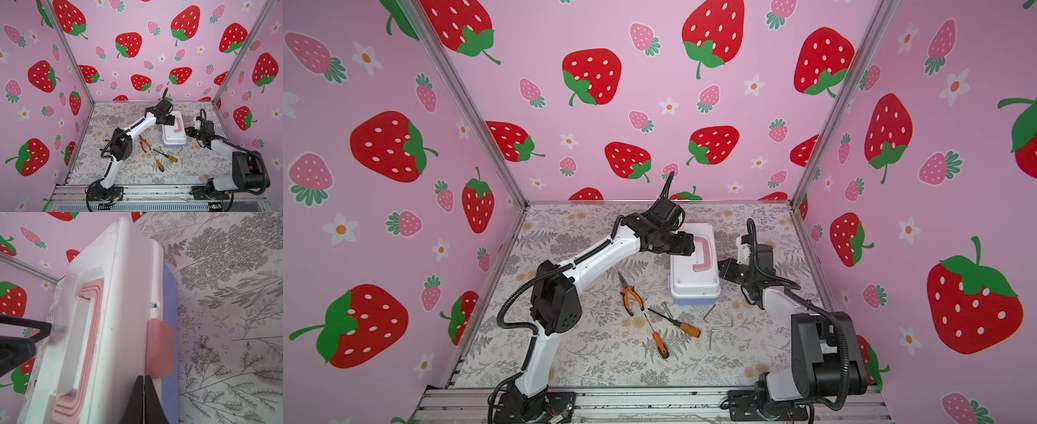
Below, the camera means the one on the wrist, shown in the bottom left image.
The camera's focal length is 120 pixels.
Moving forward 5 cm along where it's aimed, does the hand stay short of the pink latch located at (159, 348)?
no
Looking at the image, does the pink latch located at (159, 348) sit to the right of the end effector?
yes
